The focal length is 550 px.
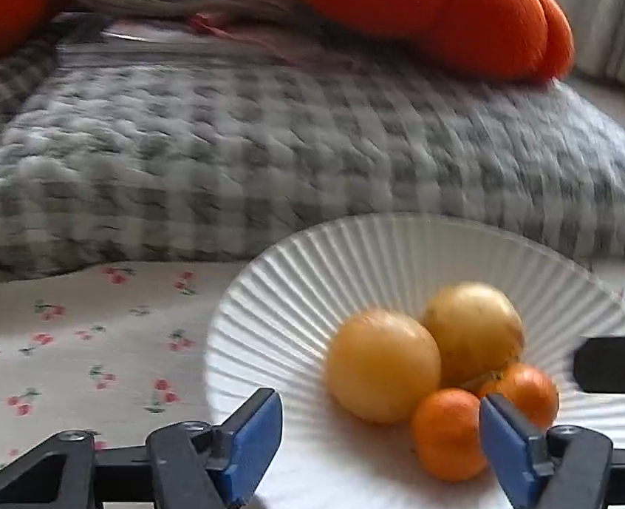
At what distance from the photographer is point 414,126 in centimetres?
35.7

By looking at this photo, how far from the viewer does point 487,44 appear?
39.9 cm

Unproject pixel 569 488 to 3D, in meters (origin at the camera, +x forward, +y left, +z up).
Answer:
(0.075, -0.040, -0.037)

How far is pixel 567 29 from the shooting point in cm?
46.2

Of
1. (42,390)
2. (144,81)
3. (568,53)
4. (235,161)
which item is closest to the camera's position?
(42,390)

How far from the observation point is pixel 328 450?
20.9 centimetres

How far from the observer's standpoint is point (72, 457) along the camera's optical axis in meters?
0.087

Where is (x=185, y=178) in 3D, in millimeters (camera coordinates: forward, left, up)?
(309, 73, 43)

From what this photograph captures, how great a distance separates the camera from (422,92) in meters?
0.401

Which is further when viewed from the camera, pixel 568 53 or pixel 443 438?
pixel 568 53

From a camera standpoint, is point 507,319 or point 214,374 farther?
point 507,319

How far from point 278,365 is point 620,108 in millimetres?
2061

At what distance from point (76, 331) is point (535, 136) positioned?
0.327 m

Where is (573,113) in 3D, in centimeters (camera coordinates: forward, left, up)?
(42.8, -22.2, 12.5)

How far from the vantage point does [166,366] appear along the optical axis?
0.261m

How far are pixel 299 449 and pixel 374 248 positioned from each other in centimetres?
12.6

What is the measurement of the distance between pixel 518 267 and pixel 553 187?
0.305ft

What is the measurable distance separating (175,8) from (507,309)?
40.6 centimetres

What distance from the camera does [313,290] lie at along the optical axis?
26.7 cm

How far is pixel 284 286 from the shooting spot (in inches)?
10.31

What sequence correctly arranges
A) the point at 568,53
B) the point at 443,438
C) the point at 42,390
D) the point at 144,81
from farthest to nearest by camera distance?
the point at 568,53 → the point at 144,81 → the point at 42,390 → the point at 443,438

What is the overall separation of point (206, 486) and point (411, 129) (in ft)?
1.011

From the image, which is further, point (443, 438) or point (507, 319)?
point (507, 319)
